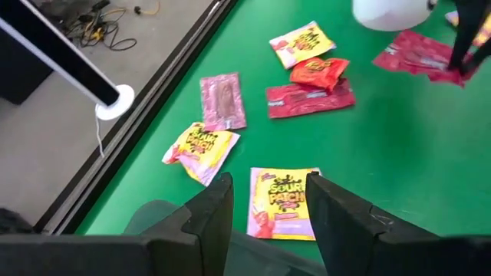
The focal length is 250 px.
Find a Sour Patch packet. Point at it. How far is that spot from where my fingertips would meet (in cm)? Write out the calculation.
Where the fingertips would meet: pixel (270, 183), depth ≈ 11.0 cm
Sour Patch packet: pixel (280, 201), depth ≈ 27.5 cm
Ahead = object depth − fingertip depth = 27.5 − 11.0 = 16.5 cm
Right of the fingertips ≈ 2.6 cm
Down from the fingertips ≈ 4.8 cm
Distance = √(ahead² + right² + down²) = √(16.5² + 2.6² + 4.8²) = 17.4 cm
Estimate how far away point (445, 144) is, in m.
0.268
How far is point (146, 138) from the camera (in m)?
0.378
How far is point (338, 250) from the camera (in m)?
0.076
